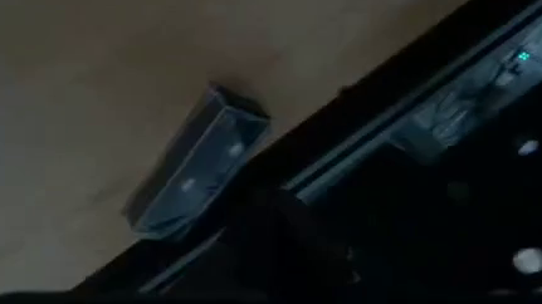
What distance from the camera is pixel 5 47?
9.6 centimetres

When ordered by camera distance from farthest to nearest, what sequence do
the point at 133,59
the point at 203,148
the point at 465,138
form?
1. the point at 465,138
2. the point at 203,148
3. the point at 133,59

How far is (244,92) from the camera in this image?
0.15 m

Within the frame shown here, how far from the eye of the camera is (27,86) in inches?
4.17

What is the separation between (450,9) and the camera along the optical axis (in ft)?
0.60

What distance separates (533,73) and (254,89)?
4.78 inches

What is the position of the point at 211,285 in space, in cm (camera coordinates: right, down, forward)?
(-0.9, 1.9, 5.9)

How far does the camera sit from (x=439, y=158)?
0.588ft

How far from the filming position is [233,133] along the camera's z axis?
15.2 cm

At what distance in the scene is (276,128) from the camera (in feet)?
0.58

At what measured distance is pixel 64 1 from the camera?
0.10 meters

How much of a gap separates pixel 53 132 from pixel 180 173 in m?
0.05

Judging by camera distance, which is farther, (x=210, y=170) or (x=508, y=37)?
(x=508, y=37)

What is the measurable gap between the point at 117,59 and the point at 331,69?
0.09 m

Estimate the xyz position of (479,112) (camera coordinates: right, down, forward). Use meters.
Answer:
(0.088, -0.017, 0.183)

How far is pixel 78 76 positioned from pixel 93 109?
0.01m

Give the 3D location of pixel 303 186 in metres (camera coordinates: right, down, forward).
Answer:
(0.014, 0.015, 0.184)

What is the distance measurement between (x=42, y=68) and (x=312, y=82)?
0.10 m

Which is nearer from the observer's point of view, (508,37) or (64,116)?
(64,116)

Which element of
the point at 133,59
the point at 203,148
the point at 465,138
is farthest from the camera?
the point at 465,138

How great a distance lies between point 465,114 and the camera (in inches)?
7.24

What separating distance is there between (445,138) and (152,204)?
0.12 metres

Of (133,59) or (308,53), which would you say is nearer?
(133,59)
